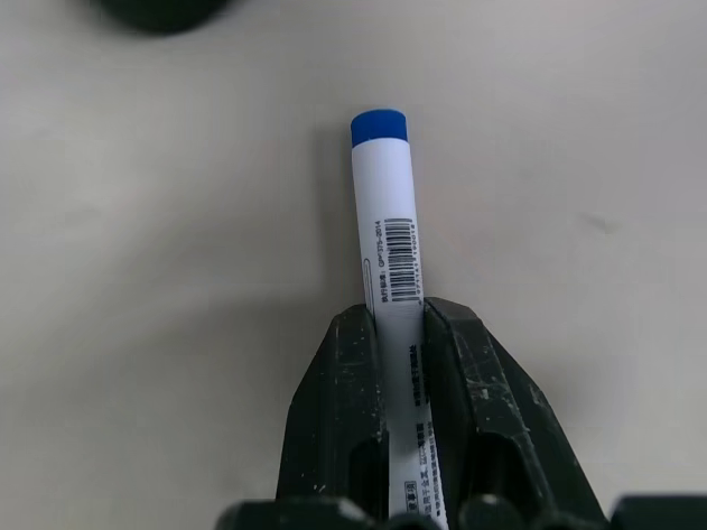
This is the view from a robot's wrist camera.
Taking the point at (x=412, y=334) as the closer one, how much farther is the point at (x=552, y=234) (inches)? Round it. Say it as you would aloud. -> one inch
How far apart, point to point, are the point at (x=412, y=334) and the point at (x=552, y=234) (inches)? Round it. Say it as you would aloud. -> two inches
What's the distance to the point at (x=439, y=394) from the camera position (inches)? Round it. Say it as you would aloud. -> three inches
